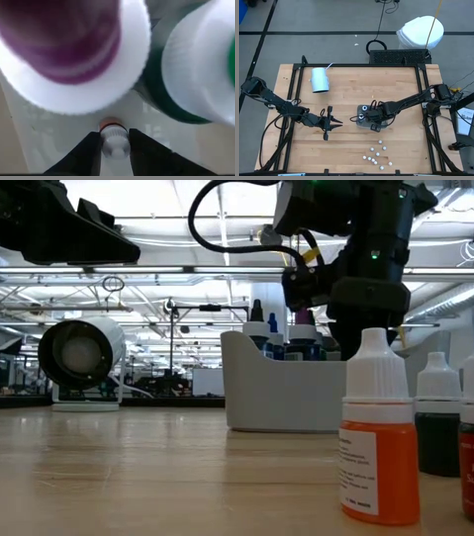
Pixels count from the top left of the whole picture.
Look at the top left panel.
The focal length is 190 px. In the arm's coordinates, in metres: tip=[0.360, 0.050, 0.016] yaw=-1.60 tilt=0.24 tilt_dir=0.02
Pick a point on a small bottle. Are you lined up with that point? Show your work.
Small bottle: pixel (112, 137)
Where the gripper would land: (115, 136)
Error right in the image ≈ -0.002 m
Error up in the image ≈ 0.004 m
Image right, in the arm's axes = (cos(yaw), sin(yaw)) = (cos(-1.60), sin(-1.60)) = (-0.029, -1.000)
Image up, in the arm's axes = (-sin(yaw), cos(yaw)) = (1.000, -0.029)
Move = error right × image right + error up × image up = -0.002 × (-0.029, -1.000) + 0.004 × (1.000, -0.029) = (0.004, 0.002) m
Target = tip + move = (0.360, 0.050) + (0.004, 0.002) = (0.364, 0.052) m
Distance to move = √(0.004² + 0.002²) = 0.004 m
Lined up (within 0.02 m)? 0.004 < 0.02, so yes
